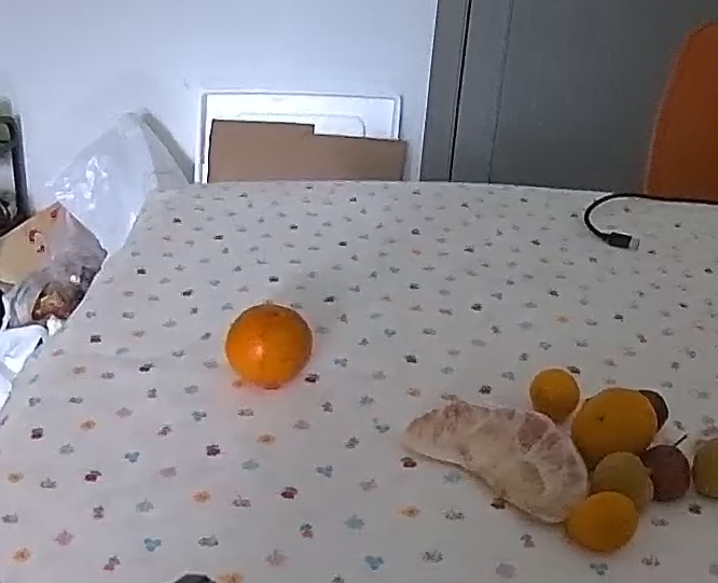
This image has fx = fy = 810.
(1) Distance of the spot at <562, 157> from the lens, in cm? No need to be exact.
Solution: 187 cm
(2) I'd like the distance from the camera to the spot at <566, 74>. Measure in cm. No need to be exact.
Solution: 179 cm
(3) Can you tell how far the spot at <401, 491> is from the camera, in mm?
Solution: 335 mm
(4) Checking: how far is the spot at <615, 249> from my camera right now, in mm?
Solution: 577 mm
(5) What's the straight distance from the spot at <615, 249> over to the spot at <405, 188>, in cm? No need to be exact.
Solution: 19 cm
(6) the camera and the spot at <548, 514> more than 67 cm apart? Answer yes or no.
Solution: no
